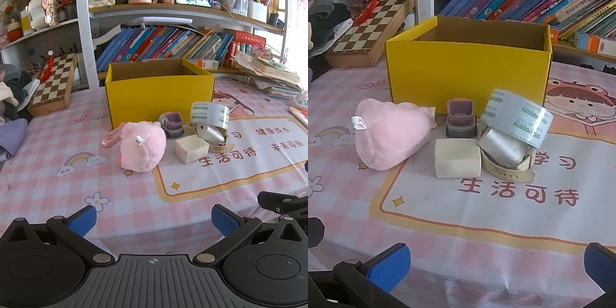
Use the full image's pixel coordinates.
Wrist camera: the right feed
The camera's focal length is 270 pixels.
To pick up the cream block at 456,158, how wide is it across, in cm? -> It's about 5.1 cm across.
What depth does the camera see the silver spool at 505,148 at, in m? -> Around 0.302 m.
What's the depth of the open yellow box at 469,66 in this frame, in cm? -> Estimated at 34.7 cm.
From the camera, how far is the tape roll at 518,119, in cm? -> Roughly 29.2 cm from the viewpoint.
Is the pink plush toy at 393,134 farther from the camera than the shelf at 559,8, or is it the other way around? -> It would be the shelf.
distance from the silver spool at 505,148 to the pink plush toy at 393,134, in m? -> approx 0.125 m
